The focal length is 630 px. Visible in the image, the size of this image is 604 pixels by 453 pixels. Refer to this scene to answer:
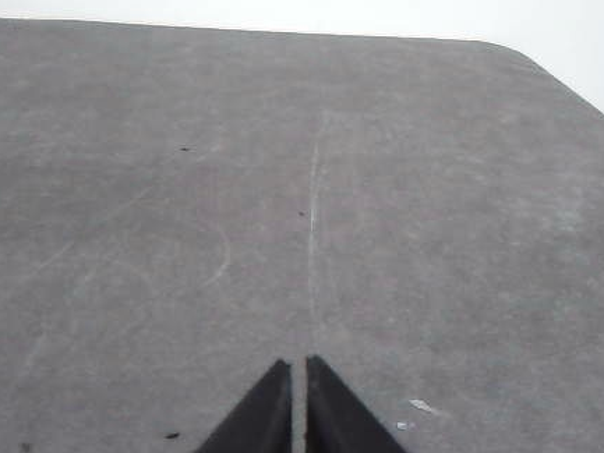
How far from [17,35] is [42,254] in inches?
14.55

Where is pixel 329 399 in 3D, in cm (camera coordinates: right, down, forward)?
(0.5, 2.9, 10.5)

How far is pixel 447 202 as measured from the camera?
16.31 inches

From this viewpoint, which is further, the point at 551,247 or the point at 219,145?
the point at 219,145

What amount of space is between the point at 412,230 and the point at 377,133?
137mm

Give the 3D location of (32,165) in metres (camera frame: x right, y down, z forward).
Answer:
(-0.172, -0.039, 0.405)

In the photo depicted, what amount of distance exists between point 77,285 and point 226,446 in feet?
0.800

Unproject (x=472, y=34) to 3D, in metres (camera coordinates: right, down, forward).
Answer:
(0.187, -0.211, 0.697)

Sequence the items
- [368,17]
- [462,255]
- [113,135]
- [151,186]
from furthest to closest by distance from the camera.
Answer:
[368,17]
[113,135]
[151,186]
[462,255]

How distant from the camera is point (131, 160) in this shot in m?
0.423

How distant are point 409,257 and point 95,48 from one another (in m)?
0.400

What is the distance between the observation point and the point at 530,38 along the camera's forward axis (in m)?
0.702

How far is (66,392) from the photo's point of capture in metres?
0.256

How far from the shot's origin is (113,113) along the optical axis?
482mm

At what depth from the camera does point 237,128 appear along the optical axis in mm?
478

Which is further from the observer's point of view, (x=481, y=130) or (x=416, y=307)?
(x=481, y=130)

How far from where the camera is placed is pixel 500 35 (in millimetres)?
699

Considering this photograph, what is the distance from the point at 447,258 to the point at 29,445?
0.762 ft

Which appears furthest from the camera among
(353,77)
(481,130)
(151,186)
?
(353,77)

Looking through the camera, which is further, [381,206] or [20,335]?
[381,206]

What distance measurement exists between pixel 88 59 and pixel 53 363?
38.1 cm

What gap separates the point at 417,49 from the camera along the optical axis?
27.19 inches

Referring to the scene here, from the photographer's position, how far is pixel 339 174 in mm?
433
